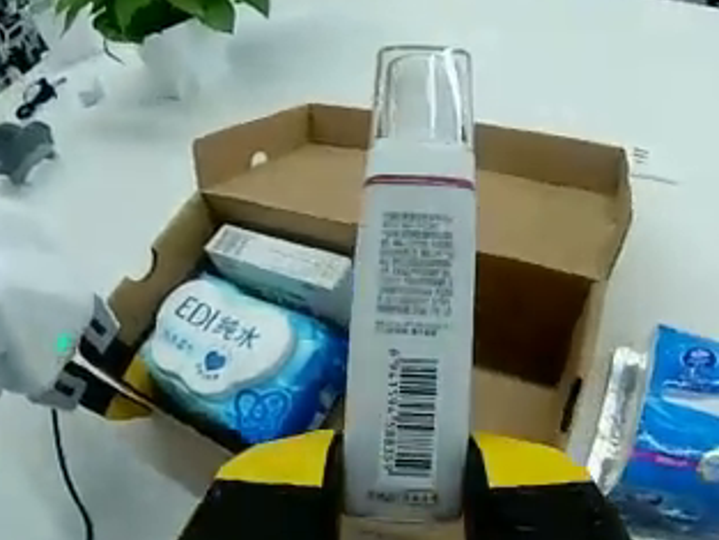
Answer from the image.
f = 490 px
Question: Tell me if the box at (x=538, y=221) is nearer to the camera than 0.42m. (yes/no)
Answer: yes

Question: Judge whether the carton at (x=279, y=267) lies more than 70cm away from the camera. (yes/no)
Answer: no

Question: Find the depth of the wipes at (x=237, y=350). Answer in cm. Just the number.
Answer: 28.3

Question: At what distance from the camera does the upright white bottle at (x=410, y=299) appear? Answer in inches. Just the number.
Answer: 4.1

